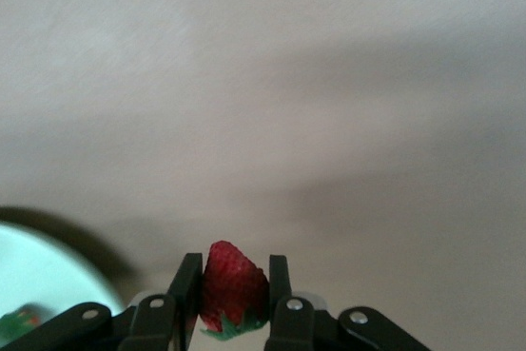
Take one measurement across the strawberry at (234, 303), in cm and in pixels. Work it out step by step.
Real size ≈ 3.4 cm
Endpoints: (234, 245), (234, 337)
Size in pixels = 337 − 245 = 92 px
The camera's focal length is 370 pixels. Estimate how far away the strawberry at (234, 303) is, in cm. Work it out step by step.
Distance = focal length × real size ÷ size in pixels = 370 × 3.4 ÷ 92 = 13.7 cm
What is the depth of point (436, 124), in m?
0.226
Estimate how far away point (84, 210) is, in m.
0.249
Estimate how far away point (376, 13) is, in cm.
21.0
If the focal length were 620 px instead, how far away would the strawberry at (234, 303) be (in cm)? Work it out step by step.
Distance = focal length × real size ÷ size in pixels = 620 × 3.4 ÷ 92 = 22.9 cm
